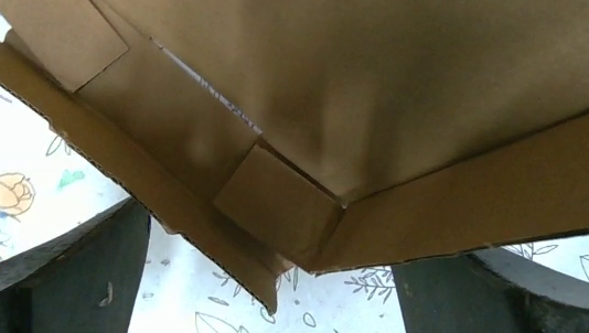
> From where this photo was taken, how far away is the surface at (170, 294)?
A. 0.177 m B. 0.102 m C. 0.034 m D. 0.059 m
A
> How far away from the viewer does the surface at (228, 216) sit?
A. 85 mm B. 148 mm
B
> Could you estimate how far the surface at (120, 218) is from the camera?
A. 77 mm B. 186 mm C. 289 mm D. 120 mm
D
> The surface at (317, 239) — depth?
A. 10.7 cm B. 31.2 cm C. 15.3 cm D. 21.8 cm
C
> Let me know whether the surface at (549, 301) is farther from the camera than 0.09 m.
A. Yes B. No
B
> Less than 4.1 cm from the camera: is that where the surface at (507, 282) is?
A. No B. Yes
A
